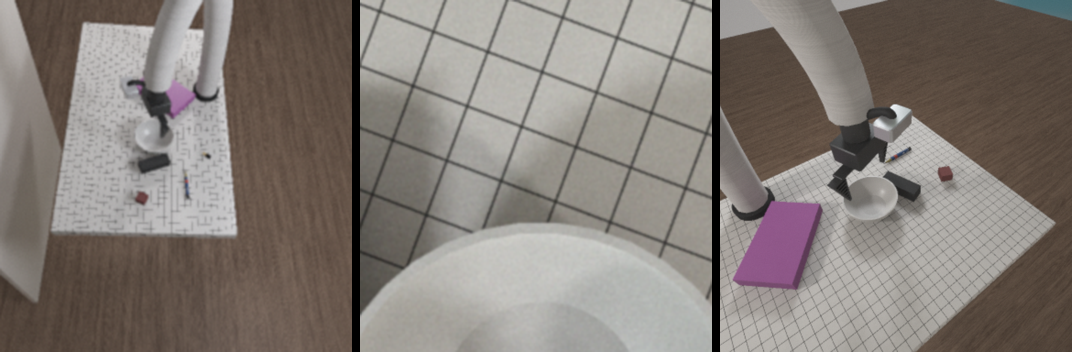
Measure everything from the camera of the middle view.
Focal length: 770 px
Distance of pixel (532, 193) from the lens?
about 25.6 centimetres
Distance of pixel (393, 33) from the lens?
about 25.8 centimetres
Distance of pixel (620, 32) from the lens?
about 25.5 centimetres
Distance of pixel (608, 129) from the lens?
about 25.6 centimetres
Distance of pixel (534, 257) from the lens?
about 23.7 centimetres
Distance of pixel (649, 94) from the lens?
about 25.5 centimetres
